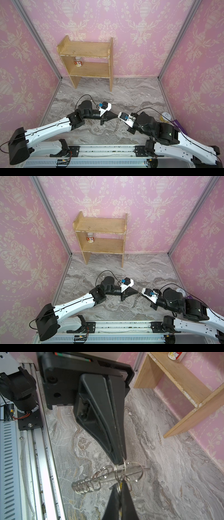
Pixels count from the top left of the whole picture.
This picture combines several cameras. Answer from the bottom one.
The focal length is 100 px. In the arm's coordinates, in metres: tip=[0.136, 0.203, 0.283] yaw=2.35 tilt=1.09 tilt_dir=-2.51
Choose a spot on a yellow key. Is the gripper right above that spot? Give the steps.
Yellow key: pixel (120, 484)
Going straight down, the gripper lands at: (118, 488)
Error right in the image ~ -0.001 m
Error up in the image ~ 0.002 m
Image right, in the arm's axes = (cos(yaw), sin(yaw)) = (cos(2.35), sin(2.35)) = (-0.703, 0.711)
Image up, in the arm's axes = (-sin(yaw), cos(yaw)) = (-0.711, -0.703)
Move = error right * image right + error up * image up = -0.001 * (-0.703, 0.711) + 0.002 * (-0.711, -0.703) = (-0.001, -0.002) m
Target = tip + move = (0.136, 0.203) + (-0.001, -0.002) = (0.135, 0.201) m
Length of the move = sqrt((-0.001)**2 + (-0.002)**2) = 0.002 m
Lined up (within 0.02 m)? 0.002 < 0.02, so yes
